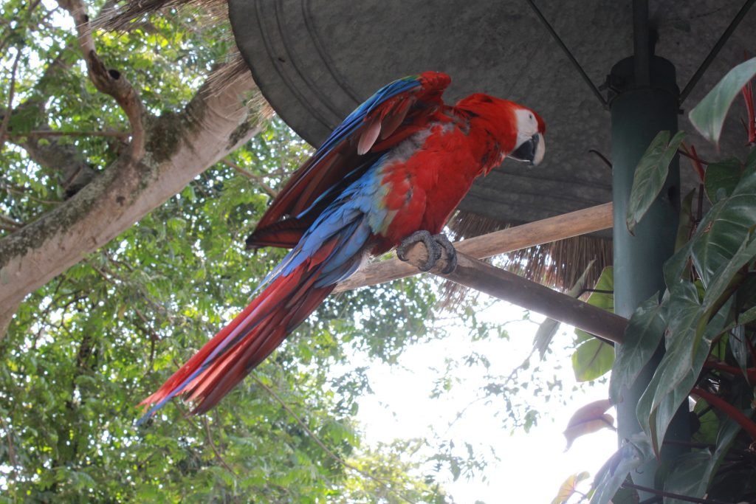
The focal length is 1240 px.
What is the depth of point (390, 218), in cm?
200.9
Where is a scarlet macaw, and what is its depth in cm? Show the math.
Pixel: (359, 211)
Endpoints: (148, 413), (489, 96)
Size in the image = √((489 - 148)² + (413 - 96)²) = 466 px
Actual size ≈ 76.0 cm
Depth = focal length × actual size / size in the image = 1240 × 76.0 / 466 = 202.2 cm
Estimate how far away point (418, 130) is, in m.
2.08
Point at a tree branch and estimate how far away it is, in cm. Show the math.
Pixel: (524, 293)
Endpoints: (407, 249), (624, 331)
Size in the image = √((624 - 407)² + (331 - 249)²) = 232 px
Actual size ≈ 32.8 cm
Depth = focal length × actual size / size in the image = 1240 × 32.8 / 232 = 175.3 cm
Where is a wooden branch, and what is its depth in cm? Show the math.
Pixel: (495, 244)
Endpoints: (336, 287), (610, 215)
Size in the image = √((610 - 336)² + (287 - 215)²) = 283 px
Actual size ≈ 48.6 cm
Depth = focal length × actual size / size in the image = 1240 × 48.6 / 283 = 212.9 cm
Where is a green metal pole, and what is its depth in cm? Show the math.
Pixel: (655, 228)
Endpoints: (639, 21), (647, 496)
Size in the image = √((647 - 639)² + (496 - 21)²) = 475 px
Actual size ≈ 72.7 cm
Depth = focal length × actual size / size in the image = 1240 × 72.7 / 475 = 189.8 cm
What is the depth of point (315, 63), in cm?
218.4
